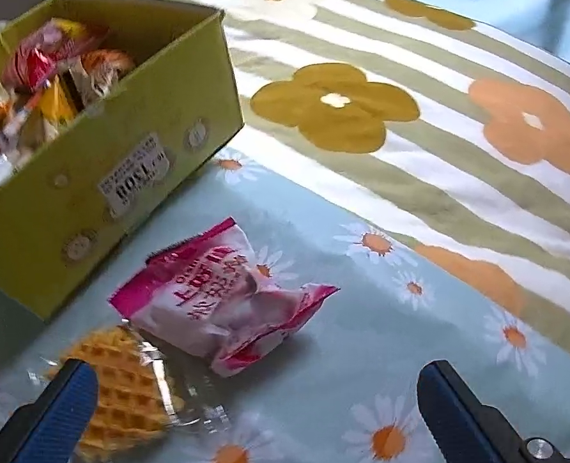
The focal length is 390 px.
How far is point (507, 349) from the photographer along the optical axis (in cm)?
24.0

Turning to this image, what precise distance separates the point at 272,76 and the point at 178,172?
0.531 metres

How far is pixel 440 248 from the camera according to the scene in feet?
1.575

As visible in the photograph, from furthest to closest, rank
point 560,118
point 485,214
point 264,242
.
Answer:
point 560,118
point 485,214
point 264,242

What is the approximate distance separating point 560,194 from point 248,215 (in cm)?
57.0

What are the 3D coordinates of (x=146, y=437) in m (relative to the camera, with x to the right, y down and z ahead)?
(-0.080, 0.121, 0.196)

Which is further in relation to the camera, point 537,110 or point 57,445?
point 537,110

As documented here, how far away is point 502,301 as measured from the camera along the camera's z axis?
0.400 meters

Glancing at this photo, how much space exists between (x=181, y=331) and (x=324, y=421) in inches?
4.07

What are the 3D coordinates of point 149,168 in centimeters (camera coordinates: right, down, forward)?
(-9.8, -4.7, 27.1)

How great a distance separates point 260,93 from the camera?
0.723 m

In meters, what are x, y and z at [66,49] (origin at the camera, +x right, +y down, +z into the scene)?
(-0.224, -0.197, 0.333)

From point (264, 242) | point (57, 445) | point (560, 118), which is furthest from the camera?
point (560, 118)

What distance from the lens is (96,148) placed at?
0.718 feet

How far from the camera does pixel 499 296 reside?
406 millimetres

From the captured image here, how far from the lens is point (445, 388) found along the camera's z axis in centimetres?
9.3

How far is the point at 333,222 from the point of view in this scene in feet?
1.045

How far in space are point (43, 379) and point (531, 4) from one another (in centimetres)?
149.5

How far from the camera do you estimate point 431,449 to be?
0.662ft

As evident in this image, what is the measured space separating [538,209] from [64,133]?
0.647 metres

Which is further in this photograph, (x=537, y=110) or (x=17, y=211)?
(x=537, y=110)

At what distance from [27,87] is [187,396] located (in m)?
0.339
